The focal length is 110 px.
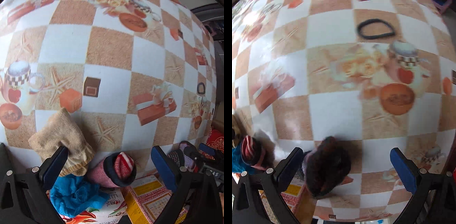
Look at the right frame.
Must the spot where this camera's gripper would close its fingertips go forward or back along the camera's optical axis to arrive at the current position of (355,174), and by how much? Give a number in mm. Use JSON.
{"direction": "forward", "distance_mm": 26}

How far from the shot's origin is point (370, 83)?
0.413 ft

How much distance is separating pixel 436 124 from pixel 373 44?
0.515 ft

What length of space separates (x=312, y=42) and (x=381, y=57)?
95 millimetres

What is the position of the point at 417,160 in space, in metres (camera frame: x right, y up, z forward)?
(0.129, -0.084, 0.139)

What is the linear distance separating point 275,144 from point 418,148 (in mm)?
246

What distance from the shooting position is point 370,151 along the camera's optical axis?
0.468 feet

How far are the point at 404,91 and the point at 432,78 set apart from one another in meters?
0.061

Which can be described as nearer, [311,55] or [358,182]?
[311,55]

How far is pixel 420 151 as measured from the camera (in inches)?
5.34

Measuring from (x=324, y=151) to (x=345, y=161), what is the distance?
30mm

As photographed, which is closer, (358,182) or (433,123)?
(433,123)

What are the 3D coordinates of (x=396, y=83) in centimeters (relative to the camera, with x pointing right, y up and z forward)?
(6.8, 3.8, 12.2)

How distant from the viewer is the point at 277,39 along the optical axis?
120 millimetres

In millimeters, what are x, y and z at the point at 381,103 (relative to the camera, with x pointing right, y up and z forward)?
(47, 11, 129)

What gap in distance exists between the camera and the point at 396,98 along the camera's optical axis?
126 millimetres

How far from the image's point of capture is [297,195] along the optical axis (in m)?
0.115

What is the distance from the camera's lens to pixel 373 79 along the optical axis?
0.408ft

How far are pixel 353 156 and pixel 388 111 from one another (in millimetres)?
81

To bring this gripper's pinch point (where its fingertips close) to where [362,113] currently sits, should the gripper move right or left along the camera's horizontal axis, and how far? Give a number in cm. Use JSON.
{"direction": "right", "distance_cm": 1.9}

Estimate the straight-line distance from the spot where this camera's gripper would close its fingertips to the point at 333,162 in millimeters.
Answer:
26

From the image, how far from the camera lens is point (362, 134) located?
0.455 feet

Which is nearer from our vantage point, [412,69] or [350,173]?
[412,69]

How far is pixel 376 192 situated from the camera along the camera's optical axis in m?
0.159

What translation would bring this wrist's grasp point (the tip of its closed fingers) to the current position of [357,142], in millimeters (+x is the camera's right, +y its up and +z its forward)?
(15, 2, 14)
